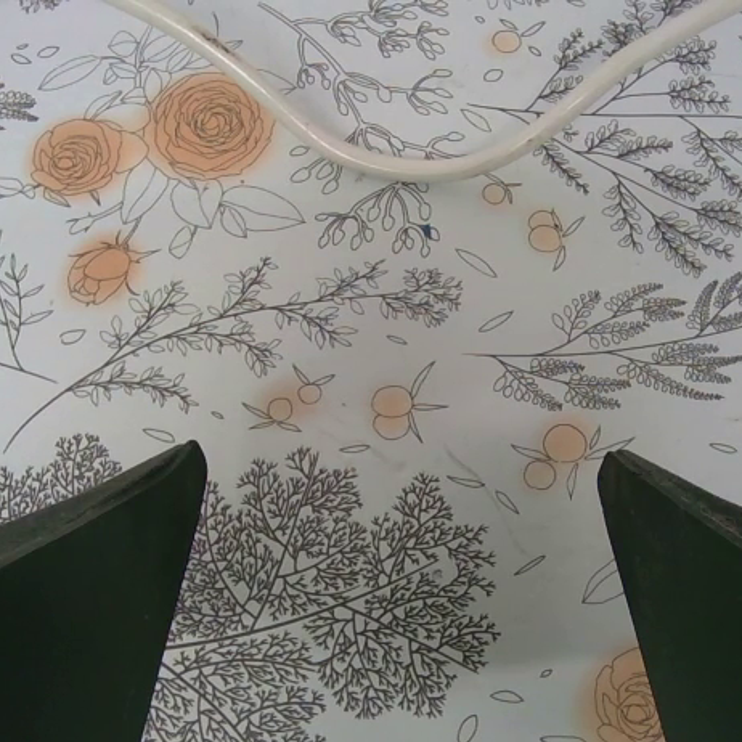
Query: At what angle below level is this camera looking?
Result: Approx. 75°.
